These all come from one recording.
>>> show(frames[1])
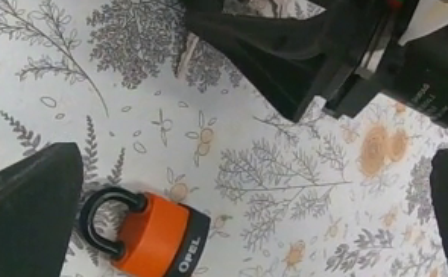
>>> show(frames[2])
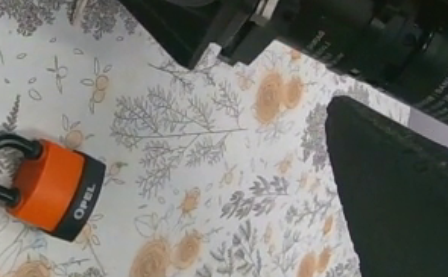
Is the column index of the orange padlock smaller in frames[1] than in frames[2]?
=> No
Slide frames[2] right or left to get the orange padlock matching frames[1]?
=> Right
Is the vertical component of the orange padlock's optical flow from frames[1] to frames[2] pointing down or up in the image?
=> Up
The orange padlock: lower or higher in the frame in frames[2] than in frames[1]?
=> Higher
